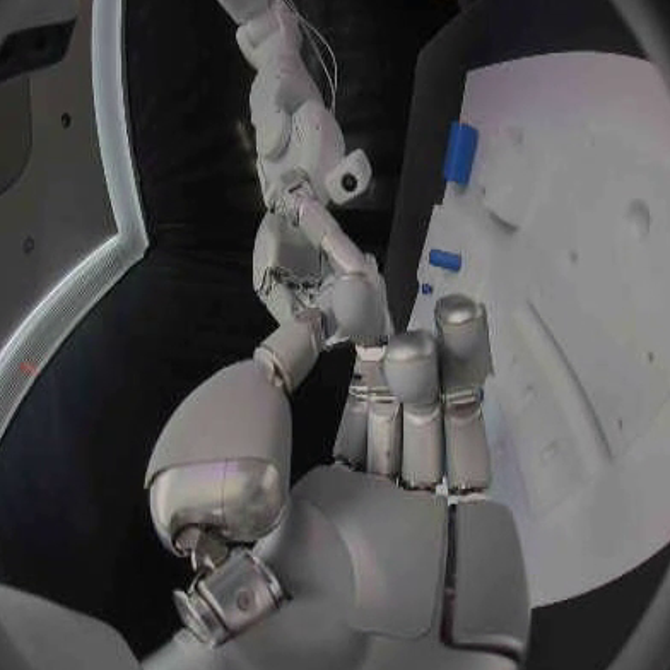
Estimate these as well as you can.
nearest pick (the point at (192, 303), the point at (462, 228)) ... the point at (462, 228)
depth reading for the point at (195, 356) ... 0.873m
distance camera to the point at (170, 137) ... 1.012m
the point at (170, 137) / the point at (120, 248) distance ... 0.735m
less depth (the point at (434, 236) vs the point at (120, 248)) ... the point at (434, 236)
